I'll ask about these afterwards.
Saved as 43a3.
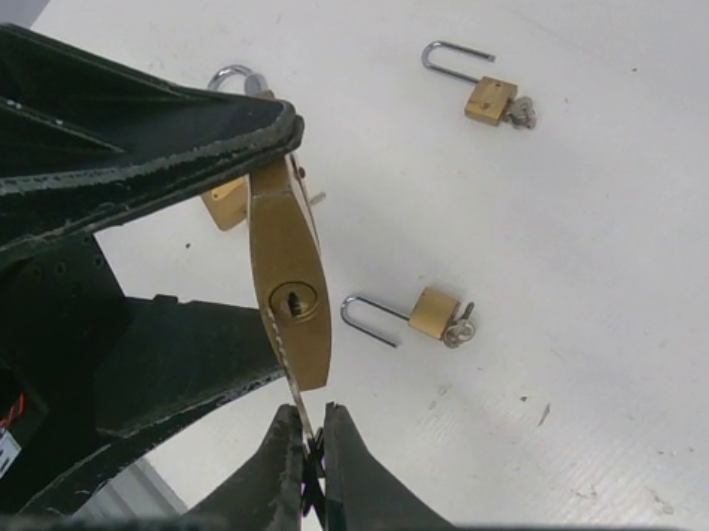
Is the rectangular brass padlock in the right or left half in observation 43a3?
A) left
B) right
B
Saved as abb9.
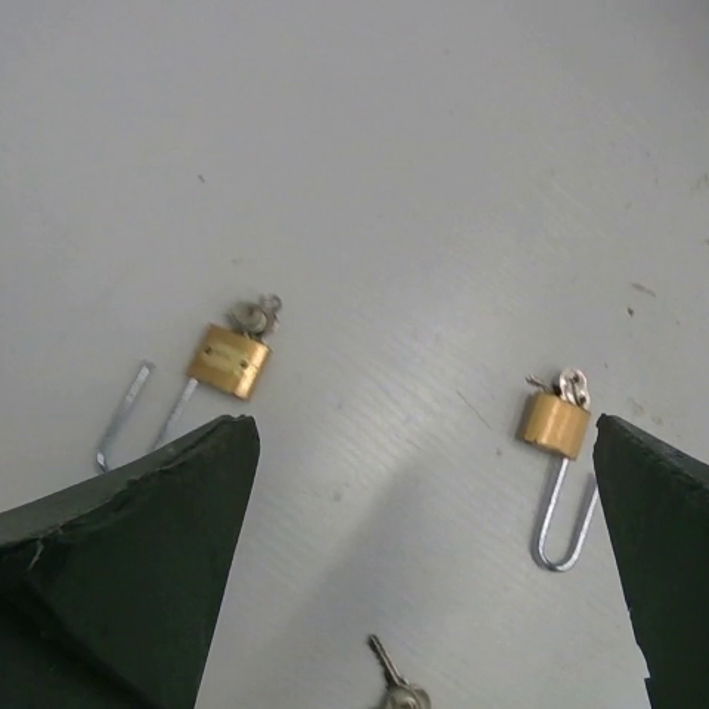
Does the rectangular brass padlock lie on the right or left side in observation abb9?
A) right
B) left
B
